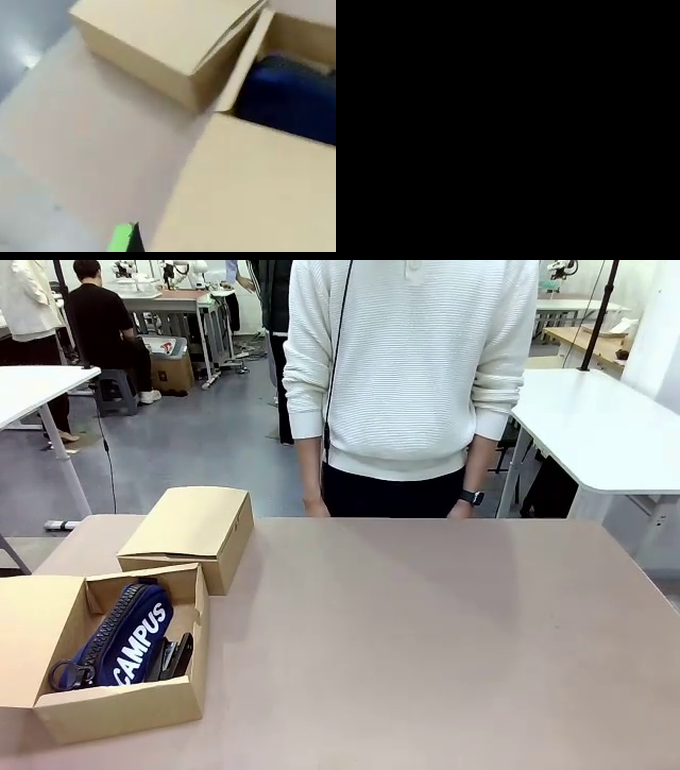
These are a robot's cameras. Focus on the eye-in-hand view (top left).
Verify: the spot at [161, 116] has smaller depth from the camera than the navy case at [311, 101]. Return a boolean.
False
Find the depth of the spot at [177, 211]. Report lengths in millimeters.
~327 mm
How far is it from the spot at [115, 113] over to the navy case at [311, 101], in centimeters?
~27.3 cm
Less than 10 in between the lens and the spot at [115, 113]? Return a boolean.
False
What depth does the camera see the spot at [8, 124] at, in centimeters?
~56.6 cm
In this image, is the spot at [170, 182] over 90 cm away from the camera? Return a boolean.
False
